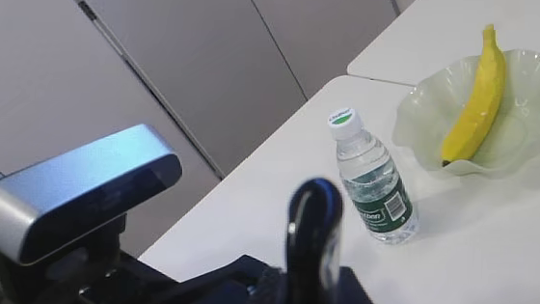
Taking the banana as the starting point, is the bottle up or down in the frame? down
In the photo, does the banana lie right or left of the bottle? right
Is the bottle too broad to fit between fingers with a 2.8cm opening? yes
